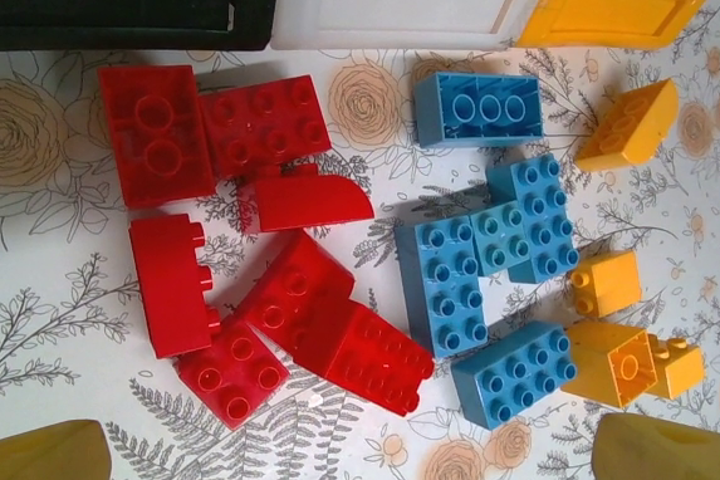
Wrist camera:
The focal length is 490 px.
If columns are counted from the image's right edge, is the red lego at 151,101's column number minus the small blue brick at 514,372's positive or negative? positive
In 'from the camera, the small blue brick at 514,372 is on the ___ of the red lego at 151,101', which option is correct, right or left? right
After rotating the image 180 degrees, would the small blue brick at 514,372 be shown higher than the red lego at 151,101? yes
